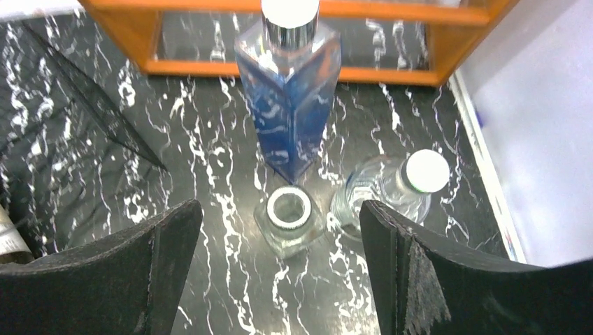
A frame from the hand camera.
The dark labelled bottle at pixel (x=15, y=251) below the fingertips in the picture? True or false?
True
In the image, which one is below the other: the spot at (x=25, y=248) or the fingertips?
The spot at (x=25, y=248)
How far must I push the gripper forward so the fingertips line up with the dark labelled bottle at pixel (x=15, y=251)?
Roughly 8.5 cm
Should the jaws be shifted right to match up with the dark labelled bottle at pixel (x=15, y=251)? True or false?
False
